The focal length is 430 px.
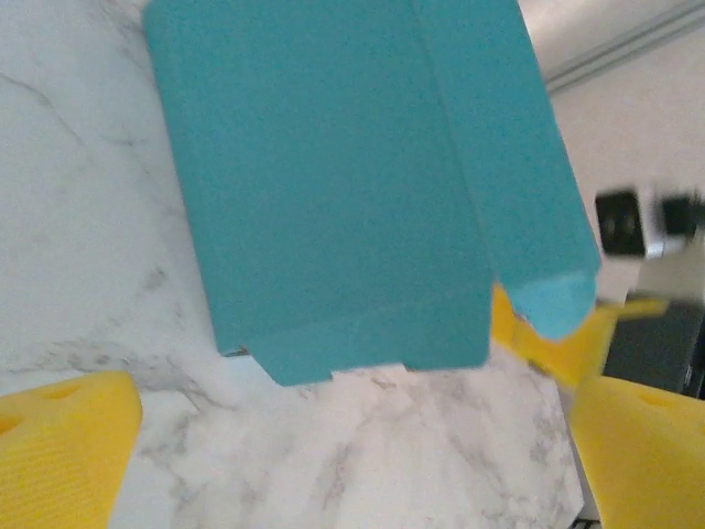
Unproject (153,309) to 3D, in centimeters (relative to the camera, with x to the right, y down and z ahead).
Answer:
(-9.4, 2.2, 20.4)

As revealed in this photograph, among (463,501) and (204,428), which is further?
(463,501)

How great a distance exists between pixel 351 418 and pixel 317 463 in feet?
0.139

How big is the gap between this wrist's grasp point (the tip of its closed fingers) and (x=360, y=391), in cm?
21.9

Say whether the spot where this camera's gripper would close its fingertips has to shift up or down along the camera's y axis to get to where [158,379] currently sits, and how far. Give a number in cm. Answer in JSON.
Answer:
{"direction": "down", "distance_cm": 2.4}

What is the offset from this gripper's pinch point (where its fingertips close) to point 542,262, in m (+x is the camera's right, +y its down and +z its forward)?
(0.051, -0.030, 0.021)

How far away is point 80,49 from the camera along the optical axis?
0.692ft

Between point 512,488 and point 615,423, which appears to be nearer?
point 615,423

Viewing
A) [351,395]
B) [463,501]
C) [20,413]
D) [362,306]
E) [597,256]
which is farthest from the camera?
[463,501]

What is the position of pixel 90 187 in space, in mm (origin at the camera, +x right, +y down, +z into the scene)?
(-120, -34, 197)

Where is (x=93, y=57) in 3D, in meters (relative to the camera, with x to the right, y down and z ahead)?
(-0.130, -0.103, 0.214)

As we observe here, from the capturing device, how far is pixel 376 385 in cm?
32.1

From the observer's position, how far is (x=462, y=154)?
0.129 meters

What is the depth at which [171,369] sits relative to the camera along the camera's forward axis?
0.203 meters

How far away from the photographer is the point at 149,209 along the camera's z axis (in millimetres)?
217

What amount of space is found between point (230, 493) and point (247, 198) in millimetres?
143

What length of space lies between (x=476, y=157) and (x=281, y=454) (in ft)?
0.634

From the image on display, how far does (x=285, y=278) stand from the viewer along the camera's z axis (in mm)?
179

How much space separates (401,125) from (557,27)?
67.4cm

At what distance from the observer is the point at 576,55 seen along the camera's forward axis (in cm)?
72.4

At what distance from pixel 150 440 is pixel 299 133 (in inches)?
5.76

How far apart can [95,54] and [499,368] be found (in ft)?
1.584

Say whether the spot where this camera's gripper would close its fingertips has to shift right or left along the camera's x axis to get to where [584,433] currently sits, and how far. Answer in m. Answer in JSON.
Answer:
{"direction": "right", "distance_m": 0.048}

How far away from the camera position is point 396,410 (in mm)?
332

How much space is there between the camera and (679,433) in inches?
2.62

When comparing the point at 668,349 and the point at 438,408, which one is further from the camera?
the point at 438,408

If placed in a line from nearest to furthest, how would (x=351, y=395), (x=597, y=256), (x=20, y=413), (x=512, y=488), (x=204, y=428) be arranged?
(x=20, y=413), (x=597, y=256), (x=204, y=428), (x=351, y=395), (x=512, y=488)
